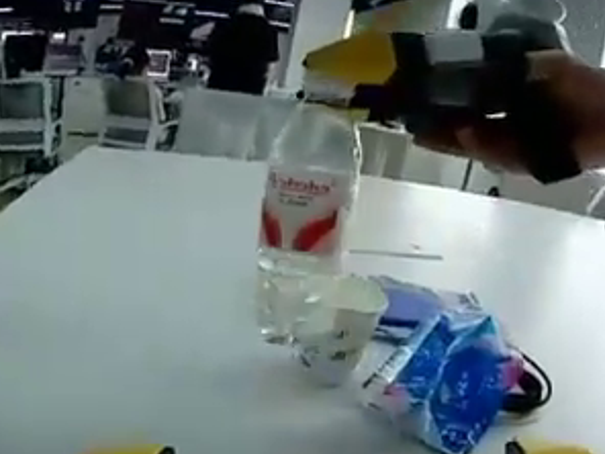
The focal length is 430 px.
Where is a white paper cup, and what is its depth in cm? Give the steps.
Position in the image: (334, 336)
Endpoints: (308, 372), (370, 281)
Span in pixels = √((370 − 308)² + (372 − 281)²) = 110 px
True span ≈ 9.4 cm
Depth = focal length × true span ÷ span in pixels = 430 × 9.4 ÷ 110 = 36.7 cm
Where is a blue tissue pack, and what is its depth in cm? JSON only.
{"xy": [438, 387], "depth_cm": 33.0}
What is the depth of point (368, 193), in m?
1.060
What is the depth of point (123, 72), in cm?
234.3
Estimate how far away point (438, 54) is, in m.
0.216
